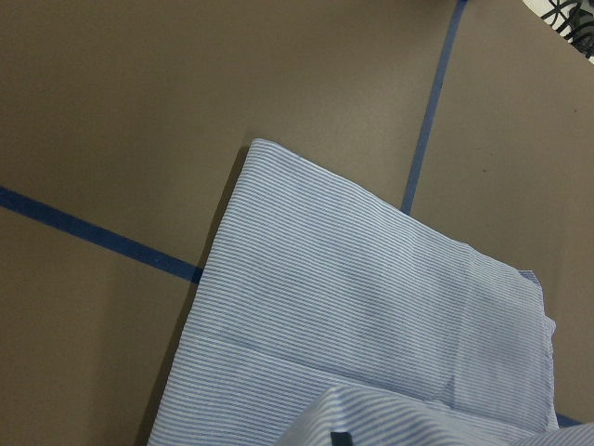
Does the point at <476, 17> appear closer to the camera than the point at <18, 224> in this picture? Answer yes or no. no
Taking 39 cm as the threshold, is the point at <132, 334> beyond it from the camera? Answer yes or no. no
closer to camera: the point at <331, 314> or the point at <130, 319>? the point at <130, 319>
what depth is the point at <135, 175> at 27.0 cm
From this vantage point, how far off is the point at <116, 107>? 27.1 cm
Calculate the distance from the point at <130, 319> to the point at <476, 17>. 42.5 cm
